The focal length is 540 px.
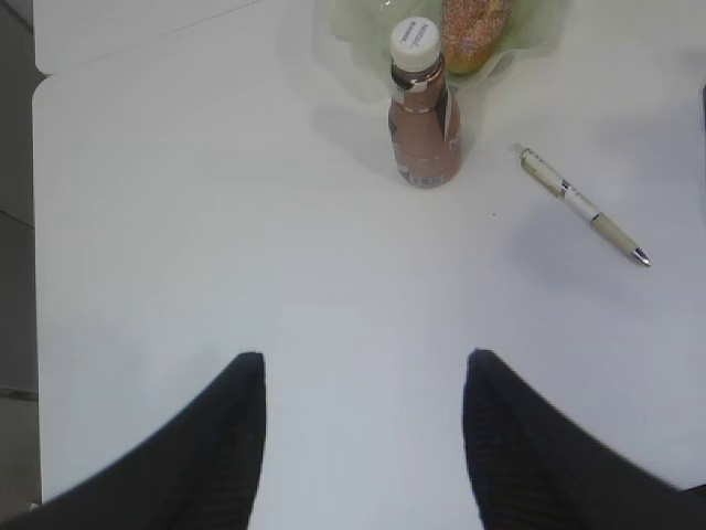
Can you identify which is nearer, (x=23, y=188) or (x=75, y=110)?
(x=75, y=110)

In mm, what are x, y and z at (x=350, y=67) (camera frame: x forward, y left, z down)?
(558, 3, -184)

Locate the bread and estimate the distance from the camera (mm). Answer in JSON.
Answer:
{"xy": [474, 27], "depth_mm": 485}

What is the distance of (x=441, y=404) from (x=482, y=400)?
337 millimetres

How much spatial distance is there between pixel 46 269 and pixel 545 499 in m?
0.574

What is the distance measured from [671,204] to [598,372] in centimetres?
15.2

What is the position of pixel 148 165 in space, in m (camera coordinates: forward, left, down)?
(0.566, 0.212, -0.085)

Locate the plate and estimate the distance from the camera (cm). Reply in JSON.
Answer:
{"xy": [359, 27], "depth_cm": 52.7}

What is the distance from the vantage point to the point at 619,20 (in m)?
0.515

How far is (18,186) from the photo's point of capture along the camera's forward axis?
0.890 meters

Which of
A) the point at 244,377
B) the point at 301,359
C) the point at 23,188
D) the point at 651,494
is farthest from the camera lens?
the point at 23,188

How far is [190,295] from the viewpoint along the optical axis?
502mm

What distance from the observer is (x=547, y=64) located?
513mm

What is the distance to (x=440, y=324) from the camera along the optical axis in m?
0.446

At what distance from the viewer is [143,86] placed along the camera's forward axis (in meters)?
0.606

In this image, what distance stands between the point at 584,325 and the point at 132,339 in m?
0.388

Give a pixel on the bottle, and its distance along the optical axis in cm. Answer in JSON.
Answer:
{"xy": [421, 110], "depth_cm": 39.3}

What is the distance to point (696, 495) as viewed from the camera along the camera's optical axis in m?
0.375

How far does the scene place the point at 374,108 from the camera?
53.4cm

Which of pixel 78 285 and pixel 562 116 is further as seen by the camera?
pixel 78 285
